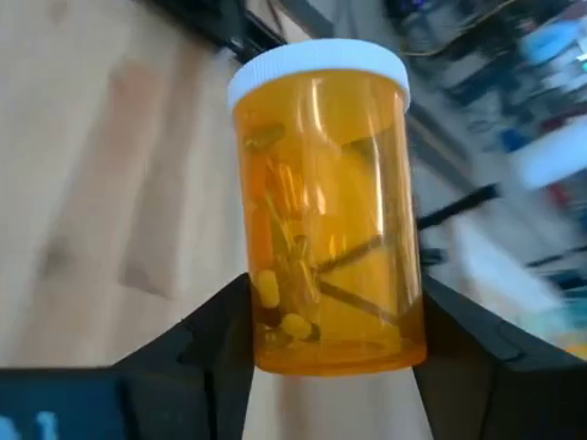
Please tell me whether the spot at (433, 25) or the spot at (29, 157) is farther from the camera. spot at (433, 25)
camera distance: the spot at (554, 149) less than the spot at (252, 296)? no
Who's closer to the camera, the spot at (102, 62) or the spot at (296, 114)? spot at (296, 114)
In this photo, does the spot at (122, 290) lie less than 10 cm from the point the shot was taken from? no
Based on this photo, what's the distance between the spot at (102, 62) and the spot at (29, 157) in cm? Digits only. 11
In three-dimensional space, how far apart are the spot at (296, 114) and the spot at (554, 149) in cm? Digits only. 466
